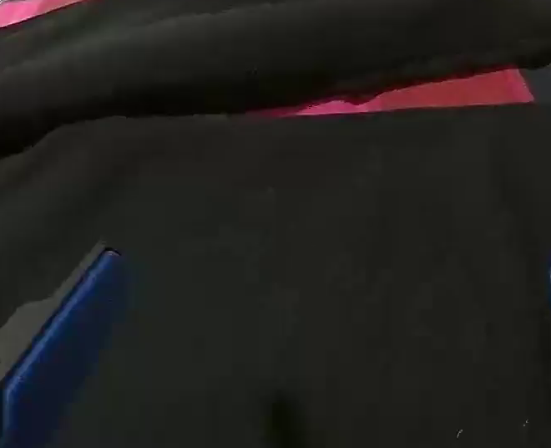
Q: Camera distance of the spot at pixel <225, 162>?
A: about 8.6 inches
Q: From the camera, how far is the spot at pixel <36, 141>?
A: about 10.0 inches
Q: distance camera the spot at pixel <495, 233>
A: about 6.7 inches
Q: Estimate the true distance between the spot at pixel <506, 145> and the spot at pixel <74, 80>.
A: about 8.1 inches
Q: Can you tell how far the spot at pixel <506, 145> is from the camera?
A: about 7.5 inches
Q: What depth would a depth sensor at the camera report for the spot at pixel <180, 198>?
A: about 8.4 inches
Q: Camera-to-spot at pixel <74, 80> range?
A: about 9.5 inches
